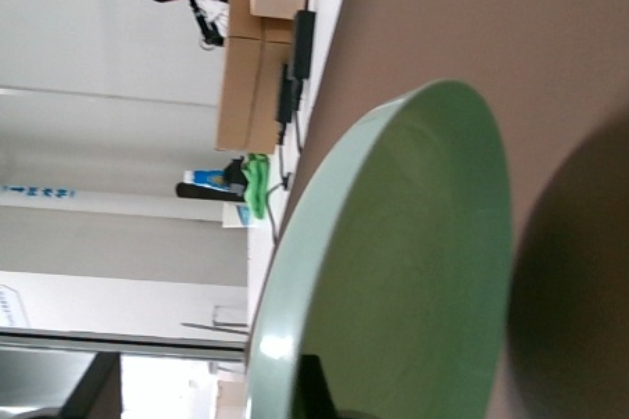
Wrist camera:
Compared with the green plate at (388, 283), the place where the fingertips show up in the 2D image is lower.
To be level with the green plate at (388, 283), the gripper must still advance 45 mm.
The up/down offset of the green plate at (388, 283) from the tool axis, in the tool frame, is 18 mm up.
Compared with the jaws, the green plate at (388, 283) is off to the right.
